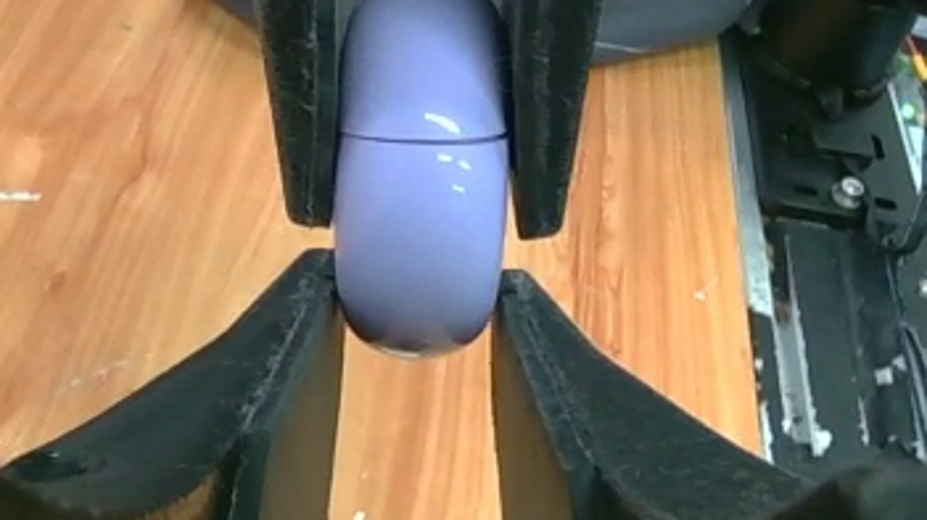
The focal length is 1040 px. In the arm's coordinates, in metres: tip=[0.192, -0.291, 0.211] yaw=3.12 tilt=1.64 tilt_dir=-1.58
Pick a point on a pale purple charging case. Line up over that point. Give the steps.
Pale purple charging case: pixel (426, 154)
Spot straight below the gripper: (409, 280)
Offset right in the picture ~ -0.001 m
Offset up in the picture ~ -0.014 m (as if seen from straight overhead; perspective puts the point's pixel above the landing spot)
Picture right, in the arm's axes = (cos(yaw), sin(yaw)) = (cos(3.12), sin(3.12)) = (-1.000, 0.022)
Picture up, in the arm's axes = (-sin(yaw), cos(yaw)) = (-0.022, -1.000)
Move = offset right * picture right + offset up * picture up = -0.001 * (-1.000, 0.022) + (-0.014) * (-0.022, -1.000) = (0.001, 0.014) m
Goal = tip + move = (0.192, -0.291) + (0.001, 0.014) = (0.193, -0.277) m
Distance to move = sqrt(0.001**2 + 0.014**2) = 0.014 m
Already lined up (within 0.02 m)? 0.014 < 0.02, so yes
